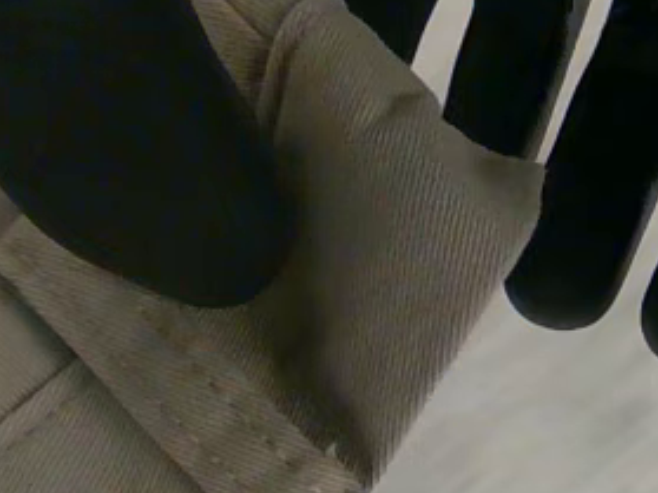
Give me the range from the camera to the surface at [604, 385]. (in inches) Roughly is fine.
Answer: About 25 inches.
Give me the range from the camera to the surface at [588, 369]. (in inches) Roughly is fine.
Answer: About 25 inches.
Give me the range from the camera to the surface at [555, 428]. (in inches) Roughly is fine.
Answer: About 25 inches.
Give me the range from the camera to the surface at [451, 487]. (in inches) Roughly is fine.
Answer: About 26 inches.
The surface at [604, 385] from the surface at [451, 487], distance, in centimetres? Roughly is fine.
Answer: About 13 centimetres.
